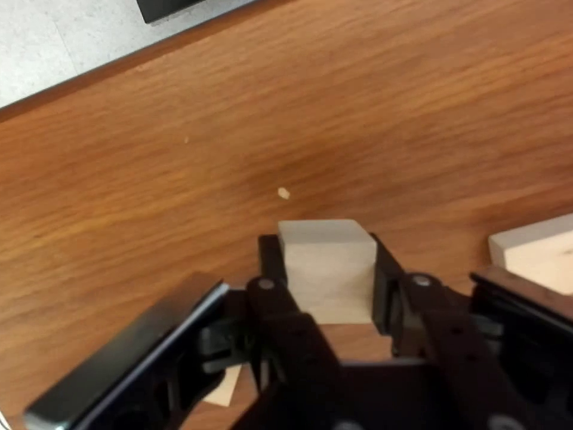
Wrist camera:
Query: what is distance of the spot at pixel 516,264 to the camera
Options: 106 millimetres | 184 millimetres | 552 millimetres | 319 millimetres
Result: 184 millimetres
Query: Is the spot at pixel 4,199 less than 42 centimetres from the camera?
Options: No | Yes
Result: Yes
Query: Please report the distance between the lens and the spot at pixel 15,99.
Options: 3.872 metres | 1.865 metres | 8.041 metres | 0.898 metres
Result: 0.898 metres
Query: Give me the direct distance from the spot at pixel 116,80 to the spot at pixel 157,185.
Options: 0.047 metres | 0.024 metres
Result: 0.047 metres
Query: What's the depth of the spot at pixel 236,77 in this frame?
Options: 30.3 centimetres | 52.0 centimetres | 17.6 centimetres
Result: 17.6 centimetres
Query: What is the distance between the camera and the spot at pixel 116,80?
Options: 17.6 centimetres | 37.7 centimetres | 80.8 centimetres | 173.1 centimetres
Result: 17.6 centimetres
